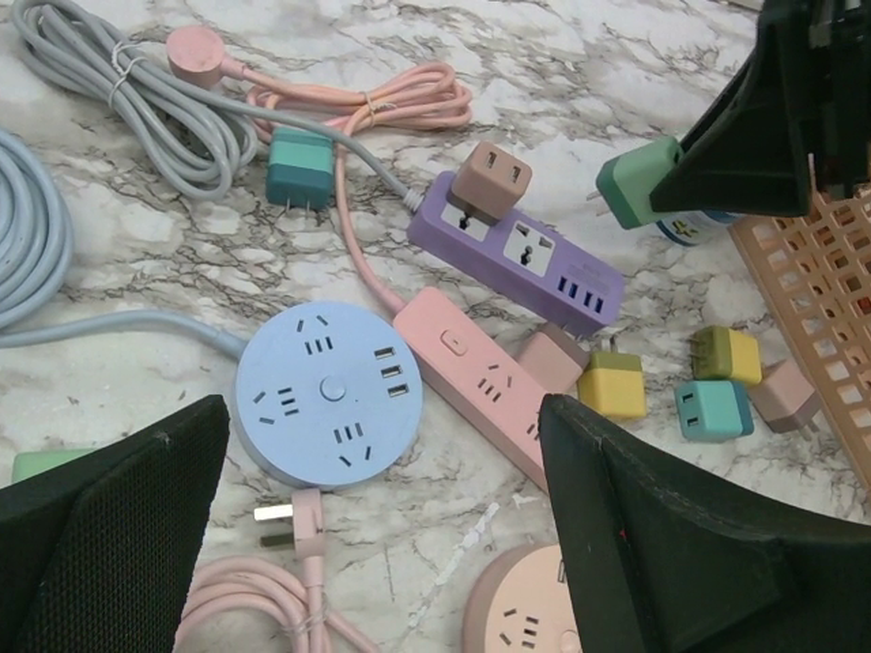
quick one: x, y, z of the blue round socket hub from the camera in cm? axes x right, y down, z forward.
(-4.7, 2.9, 33.5)
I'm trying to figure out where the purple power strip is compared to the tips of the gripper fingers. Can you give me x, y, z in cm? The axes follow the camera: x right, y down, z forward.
(8.5, -6.9, 26.2)
